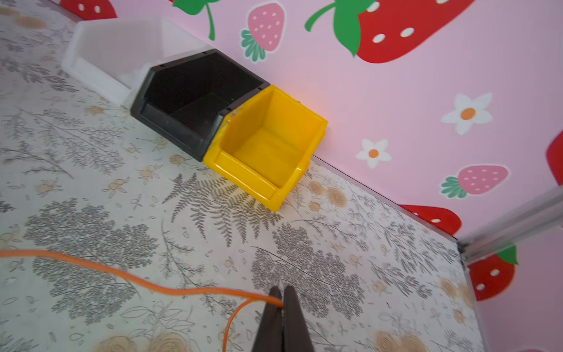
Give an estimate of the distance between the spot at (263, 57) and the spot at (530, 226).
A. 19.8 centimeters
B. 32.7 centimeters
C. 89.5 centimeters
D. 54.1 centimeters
D
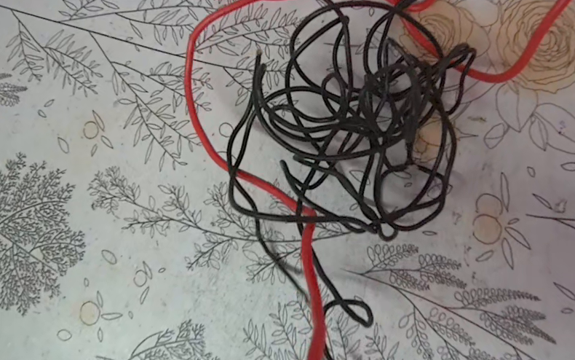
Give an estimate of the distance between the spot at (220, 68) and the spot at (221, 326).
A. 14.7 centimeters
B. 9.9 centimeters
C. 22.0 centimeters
B
